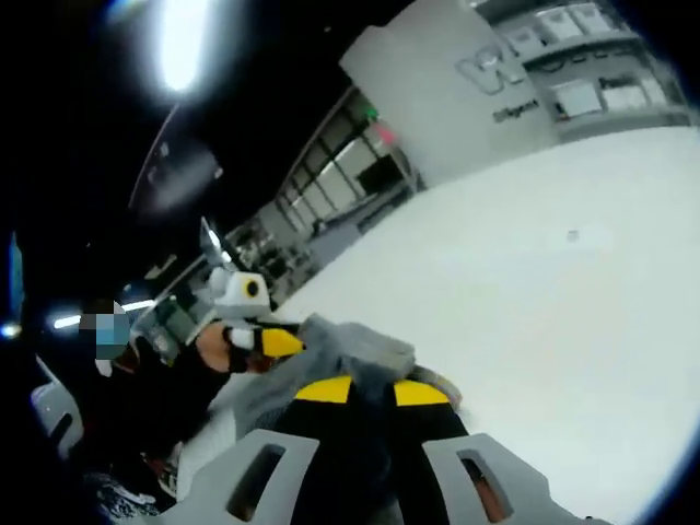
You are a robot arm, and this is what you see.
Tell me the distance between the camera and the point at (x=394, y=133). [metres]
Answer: 2.34
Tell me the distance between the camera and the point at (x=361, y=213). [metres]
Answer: 2.23
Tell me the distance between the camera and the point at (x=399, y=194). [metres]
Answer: 2.52
